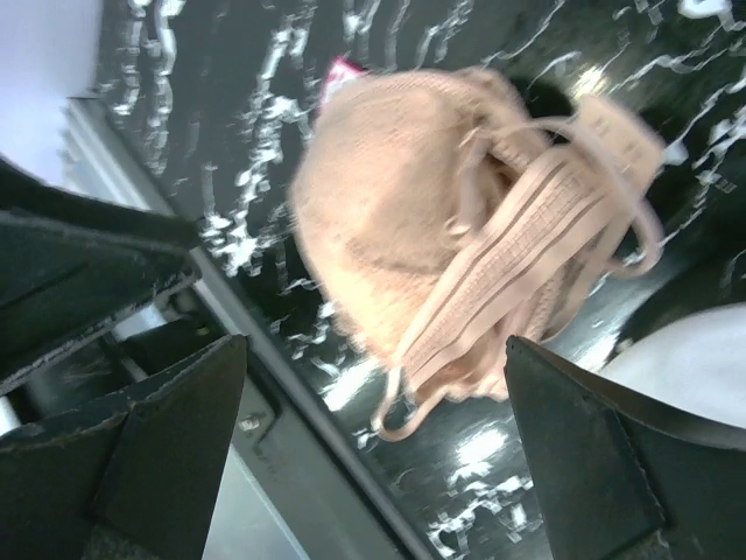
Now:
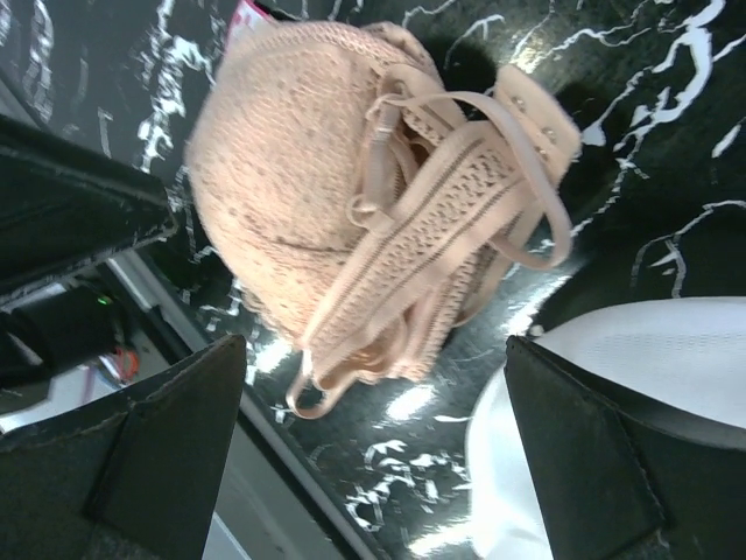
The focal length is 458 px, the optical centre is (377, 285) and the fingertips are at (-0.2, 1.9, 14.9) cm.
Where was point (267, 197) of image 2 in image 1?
[365, 225]
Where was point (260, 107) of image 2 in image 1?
[360, 148]
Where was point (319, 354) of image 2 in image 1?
[409, 370]
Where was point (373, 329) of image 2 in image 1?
[465, 341]
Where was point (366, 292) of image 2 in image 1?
[456, 308]
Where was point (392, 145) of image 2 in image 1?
[480, 173]
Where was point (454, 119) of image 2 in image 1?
[537, 146]
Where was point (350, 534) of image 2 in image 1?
out of view
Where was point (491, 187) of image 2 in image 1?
[575, 205]
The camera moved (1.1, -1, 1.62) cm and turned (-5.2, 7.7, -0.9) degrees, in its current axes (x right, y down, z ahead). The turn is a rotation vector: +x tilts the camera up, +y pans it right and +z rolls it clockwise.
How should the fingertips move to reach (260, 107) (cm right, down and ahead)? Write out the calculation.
Match in image 1: (360, 148)
Lens distortion: small
Without the rotation = (360, 148) rotated by (5.2, -7.7, 0.9) degrees = (299, 98)
Shift in x = 299 - 260 = 39 px
Pixels from centre = 299 - 377 = -78 px
Depth = (focal length · move right - pixels from centre · move ahead) / shift = (458 · 1.1 - (-78) · 1.62) / 39 = (503.8 - (-126.36)) / 39 = 630.16 / 39 = 16.2 cm
Right of the camera = (x - centre x) · depth / focal length = (260 - 377) · 16.2 / 458 = -4.1 cm
Down from the camera = (y - centre y) · depth / focal length = (107 - 285) · 16.2 / 458 = -6.3 cm
From the fingertips = (right, down, depth) - fingertips = (-4.1, -6.3, 16.2) - (-0.2, 1.9, 14.9) = (-3.9, -8.2, 1.3) cm
If I closed now, would that point be between the fingertips? no
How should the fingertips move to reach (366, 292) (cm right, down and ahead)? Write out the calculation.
Match in image 1: (456, 308)
Lens distortion: small
Without the rotation = (456, 308) rotated by (5.2, -7.7, 0.9) degrees = (394, 267)
Shift in x = 394 - 366 = 28 px
Pixels from centre = 394 - 377 = 17 px
Depth = (focal length · move right - pixels from centre · move ahead) / shift = (458 · 1.1 - 17 · 1.62) / 28 = (503.8 - 27.54) / 28 = 476.26 / 28 = 17.0 cm
Right of the camera = (x - centre x) · depth / focal length = (366 - 377) · 17.0 / 458 = -0.4 cm
Down from the camera = (y - centre y) · depth / focal length = (292 - 285) · 17.0 / 458 = 0.3 cm
From the fingertips = (right, down, depth) - fingertips = (-0.4, 0.3, 17.0) - (-0.2, 1.9, 14.9) = (-0.2, -1.6, 2.1) cm
If I closed now, would that point be between the fingertips? no
